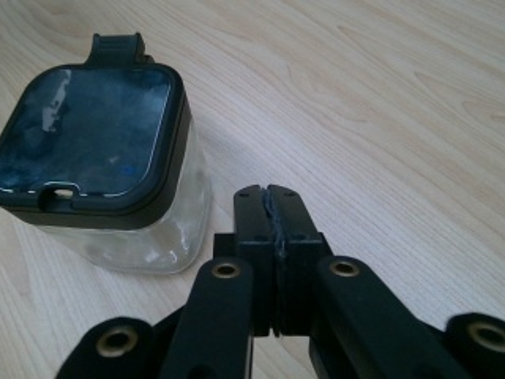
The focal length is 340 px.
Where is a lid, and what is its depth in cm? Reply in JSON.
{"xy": [82, 157], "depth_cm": 13.0}
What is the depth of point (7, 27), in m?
0.333
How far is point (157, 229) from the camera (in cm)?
14.3
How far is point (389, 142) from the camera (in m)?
0.224
